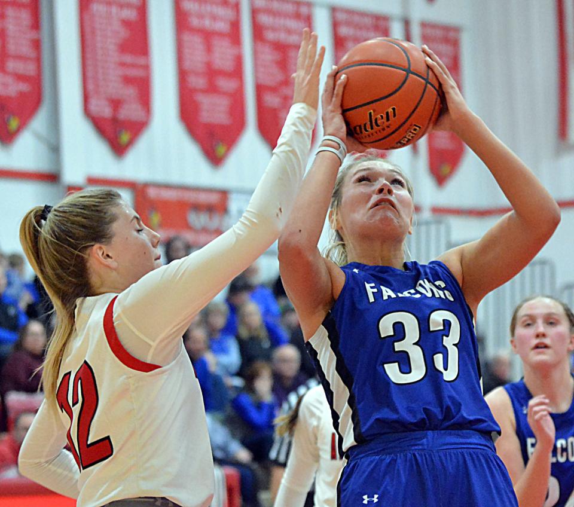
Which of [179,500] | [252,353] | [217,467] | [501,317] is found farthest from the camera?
[501,317]

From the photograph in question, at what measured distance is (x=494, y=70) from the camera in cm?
2920

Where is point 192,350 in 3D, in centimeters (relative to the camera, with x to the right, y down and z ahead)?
(-92, 95, 1662)

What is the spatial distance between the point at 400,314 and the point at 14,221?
619 inches

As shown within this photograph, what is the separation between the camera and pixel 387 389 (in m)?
4.95

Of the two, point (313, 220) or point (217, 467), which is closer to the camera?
point (313, 220)

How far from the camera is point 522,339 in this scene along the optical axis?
26.3 feet

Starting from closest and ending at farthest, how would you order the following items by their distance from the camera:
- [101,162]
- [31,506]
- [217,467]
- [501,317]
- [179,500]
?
[179,500]
[31,506]
[217,467]
[101,162]
[501,317]

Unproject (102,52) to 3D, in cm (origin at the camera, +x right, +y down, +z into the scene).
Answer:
(-233, -254, 2156)

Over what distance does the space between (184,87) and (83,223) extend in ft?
59.0

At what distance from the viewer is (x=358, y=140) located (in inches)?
222

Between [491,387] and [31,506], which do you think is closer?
[31,506]

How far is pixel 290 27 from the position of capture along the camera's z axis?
25312mm

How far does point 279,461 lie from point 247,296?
29.7 ft

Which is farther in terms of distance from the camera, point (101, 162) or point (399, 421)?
point (101, 162)

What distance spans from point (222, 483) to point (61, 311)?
5914 millimetres

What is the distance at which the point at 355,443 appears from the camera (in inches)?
198

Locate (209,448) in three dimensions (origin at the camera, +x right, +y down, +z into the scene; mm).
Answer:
(-231, 583, 5102)

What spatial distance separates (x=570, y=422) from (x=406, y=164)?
19696mm

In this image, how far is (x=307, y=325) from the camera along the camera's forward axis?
5.33 meters

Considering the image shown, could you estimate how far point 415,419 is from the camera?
484cm

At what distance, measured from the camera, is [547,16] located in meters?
28.1

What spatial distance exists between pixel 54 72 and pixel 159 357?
16.5m
